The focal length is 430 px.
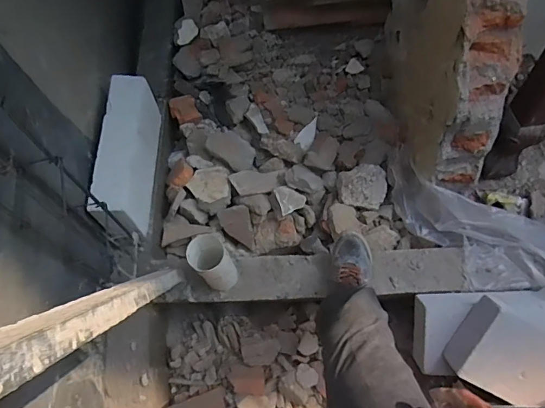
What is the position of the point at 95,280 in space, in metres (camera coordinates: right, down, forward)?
(-0.468, 0.203, 1.143)

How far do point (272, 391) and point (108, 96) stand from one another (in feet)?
3.308

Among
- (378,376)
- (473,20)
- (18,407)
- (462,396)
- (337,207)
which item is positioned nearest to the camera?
(462,396)

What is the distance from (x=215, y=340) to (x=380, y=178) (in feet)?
2.405

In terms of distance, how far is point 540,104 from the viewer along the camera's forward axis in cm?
122.6

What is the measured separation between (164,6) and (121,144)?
0.839m

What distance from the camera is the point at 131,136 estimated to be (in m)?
1.177

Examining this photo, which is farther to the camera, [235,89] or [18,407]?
[235,89]

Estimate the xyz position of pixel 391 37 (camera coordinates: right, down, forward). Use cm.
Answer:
(41.3, -58.0, 150.9)

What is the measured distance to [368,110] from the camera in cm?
151.3

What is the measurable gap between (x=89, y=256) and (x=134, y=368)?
1.076 feet

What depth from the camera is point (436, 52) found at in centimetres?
112.8

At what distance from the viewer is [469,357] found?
1.094 m

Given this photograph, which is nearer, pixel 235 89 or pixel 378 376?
pixel 378 376

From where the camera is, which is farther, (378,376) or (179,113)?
(179,113)

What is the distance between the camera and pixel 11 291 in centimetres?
76.8

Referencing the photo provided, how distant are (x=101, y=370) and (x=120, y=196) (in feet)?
1.487

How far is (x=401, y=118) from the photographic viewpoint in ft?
4.842

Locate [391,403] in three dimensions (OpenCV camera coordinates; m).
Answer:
(0.155, 0.261, 0.567)

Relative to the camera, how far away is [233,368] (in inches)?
52.03

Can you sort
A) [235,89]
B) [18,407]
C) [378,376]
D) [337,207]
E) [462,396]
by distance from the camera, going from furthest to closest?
[235,89], [337,207], [18,407], [378,376], [462,396]

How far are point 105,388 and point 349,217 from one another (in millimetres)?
848

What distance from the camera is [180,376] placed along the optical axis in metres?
1.322
